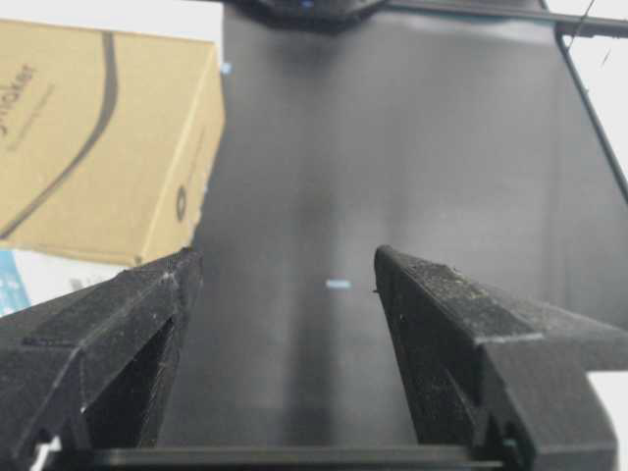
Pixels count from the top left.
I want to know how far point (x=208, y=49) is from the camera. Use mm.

455 mm

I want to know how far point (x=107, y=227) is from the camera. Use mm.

334 mm

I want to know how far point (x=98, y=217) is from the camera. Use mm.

339 mm

